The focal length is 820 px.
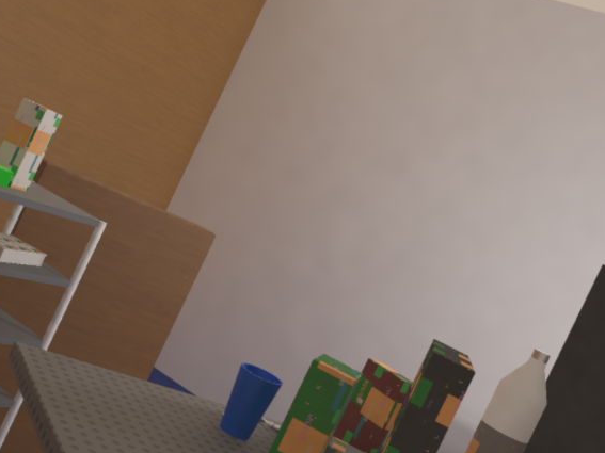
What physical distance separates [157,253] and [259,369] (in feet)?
4.506

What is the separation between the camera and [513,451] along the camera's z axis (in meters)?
1.431

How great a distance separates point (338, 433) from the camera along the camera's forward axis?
144.5 cm

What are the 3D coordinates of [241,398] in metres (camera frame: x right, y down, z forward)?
(-0.092, 0.259, 1.233)

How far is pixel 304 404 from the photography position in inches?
43.95

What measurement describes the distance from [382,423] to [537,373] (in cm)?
29.3

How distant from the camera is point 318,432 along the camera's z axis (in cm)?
111.0

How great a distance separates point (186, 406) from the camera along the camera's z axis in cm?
127.4

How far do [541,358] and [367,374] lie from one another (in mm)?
309

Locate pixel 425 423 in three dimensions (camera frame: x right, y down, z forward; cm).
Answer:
(14.8, 23.8, 99.2)

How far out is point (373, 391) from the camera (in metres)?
1.422

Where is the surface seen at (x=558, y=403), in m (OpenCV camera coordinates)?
(0.531, 0.368, 1.711)

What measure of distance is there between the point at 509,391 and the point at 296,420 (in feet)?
1.614

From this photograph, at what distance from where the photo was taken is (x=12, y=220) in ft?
7.230

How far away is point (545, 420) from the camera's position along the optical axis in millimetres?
1720

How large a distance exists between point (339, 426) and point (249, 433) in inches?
9.96

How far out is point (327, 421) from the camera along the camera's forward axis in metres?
1.109
